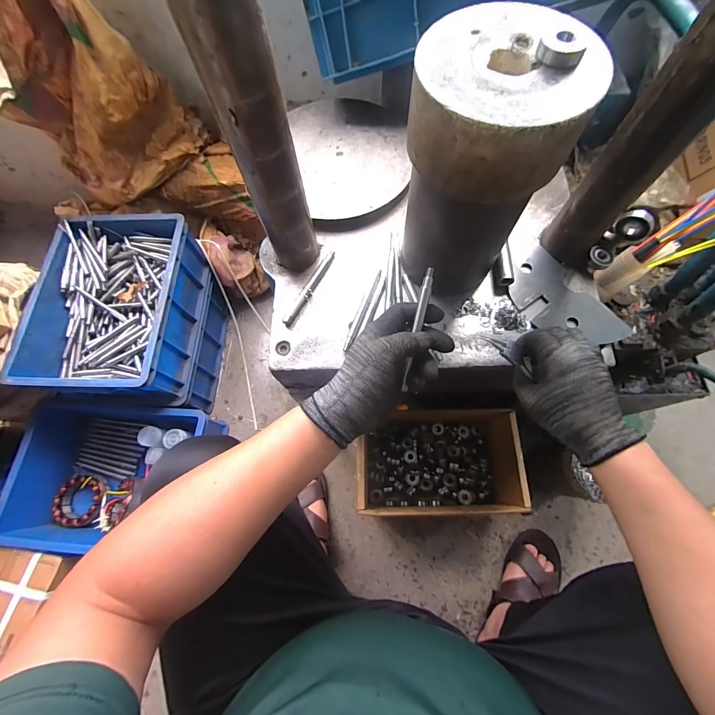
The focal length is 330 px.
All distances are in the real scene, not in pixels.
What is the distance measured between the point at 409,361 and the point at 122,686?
1.110ft

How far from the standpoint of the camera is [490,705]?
0.293 m

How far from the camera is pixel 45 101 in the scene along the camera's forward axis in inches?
29.39

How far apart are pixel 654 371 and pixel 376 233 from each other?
1.645ft

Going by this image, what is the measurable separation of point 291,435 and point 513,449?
0.500 meters

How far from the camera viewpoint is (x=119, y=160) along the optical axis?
77.3 centimetres

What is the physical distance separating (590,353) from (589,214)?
18.3 centimetres

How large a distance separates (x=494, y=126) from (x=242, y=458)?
33.9 cm

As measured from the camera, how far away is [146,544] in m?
0.273

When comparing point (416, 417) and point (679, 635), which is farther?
point (416, 417)

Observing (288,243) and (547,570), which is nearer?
(288,243)

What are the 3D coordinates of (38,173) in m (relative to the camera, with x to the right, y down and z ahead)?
(-1.009, -0.581, 1.051)

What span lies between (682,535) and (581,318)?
0.265 metres

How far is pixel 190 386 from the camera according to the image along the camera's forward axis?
31.39 inches

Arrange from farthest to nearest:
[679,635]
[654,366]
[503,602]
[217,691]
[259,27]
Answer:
[503,602], [654,366], [217,691], [679,635], [259,27]

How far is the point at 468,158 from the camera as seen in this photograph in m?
0.263

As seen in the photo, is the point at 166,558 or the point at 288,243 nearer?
the point at 166,558

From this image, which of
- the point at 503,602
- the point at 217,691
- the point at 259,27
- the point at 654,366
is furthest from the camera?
the point at 503,602

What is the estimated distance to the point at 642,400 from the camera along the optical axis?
0.621 metres

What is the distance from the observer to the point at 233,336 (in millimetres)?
977

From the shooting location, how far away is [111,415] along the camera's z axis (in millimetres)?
876

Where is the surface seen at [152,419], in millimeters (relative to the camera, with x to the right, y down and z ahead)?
(-574, 173, 926)

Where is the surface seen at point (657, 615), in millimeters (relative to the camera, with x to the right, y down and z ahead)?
(264, 227, 292)
